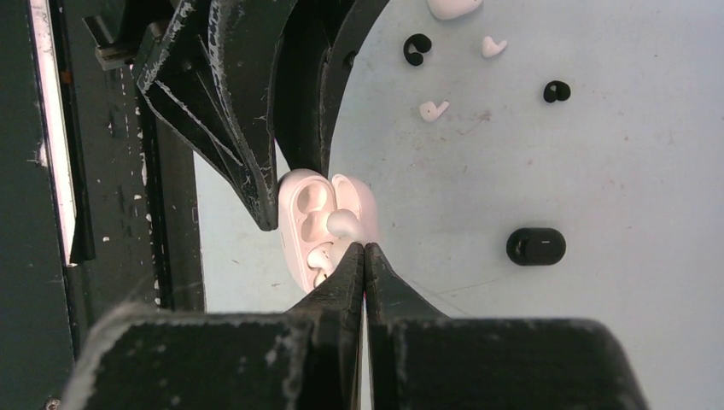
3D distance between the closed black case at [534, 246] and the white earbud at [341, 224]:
28 centimetres
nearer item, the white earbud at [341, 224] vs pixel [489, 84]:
the white earbud at [341, 224]
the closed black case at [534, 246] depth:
37 centimetres
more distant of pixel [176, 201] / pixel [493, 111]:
pixel [493, 111]
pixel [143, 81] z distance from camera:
14 centimetres
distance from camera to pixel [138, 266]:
28 centimetres
